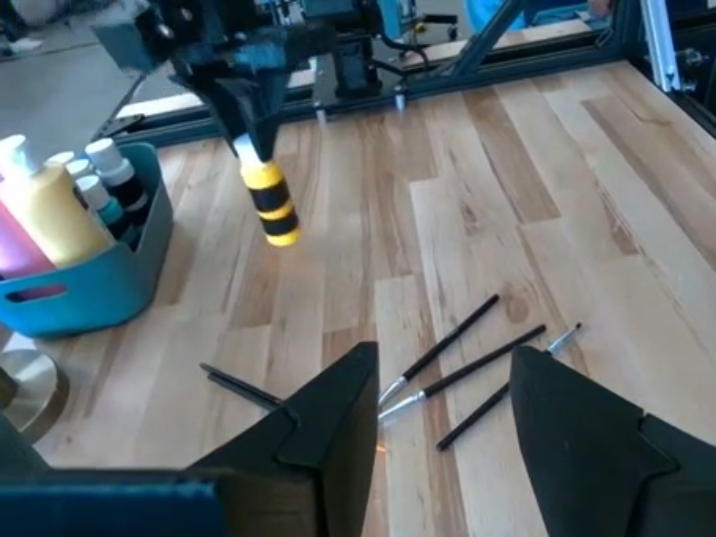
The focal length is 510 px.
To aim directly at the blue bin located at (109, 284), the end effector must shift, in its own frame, down.
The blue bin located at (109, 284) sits 0.42 meters from the camera.
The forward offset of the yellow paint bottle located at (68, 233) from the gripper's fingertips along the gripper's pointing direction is 0.29 meters.
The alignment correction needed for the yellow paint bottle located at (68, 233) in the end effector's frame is 0.27 meters left and 0.04 meters down.
